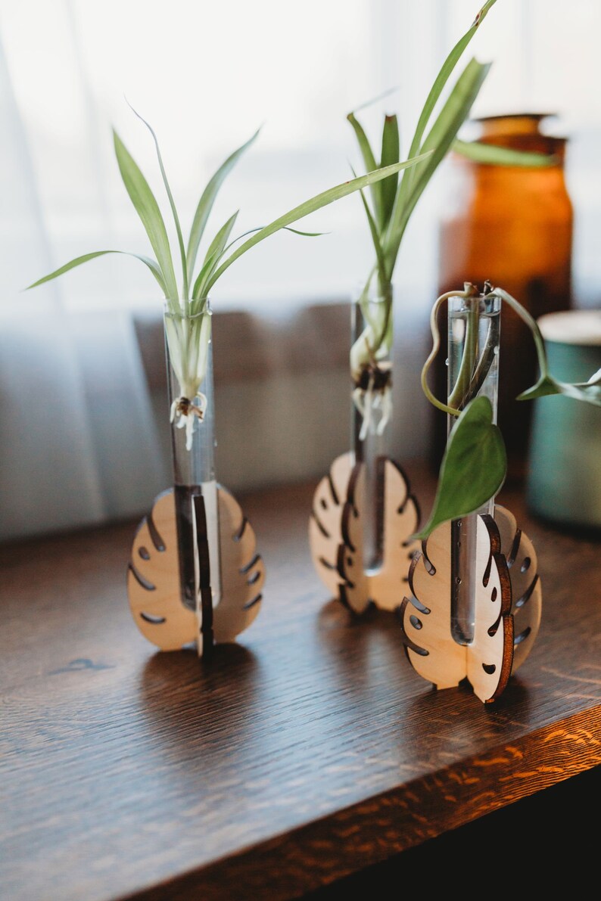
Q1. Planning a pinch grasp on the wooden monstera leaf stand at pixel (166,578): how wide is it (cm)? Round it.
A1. 6

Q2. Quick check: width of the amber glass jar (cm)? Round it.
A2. 8

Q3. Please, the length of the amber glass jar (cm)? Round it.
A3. 22

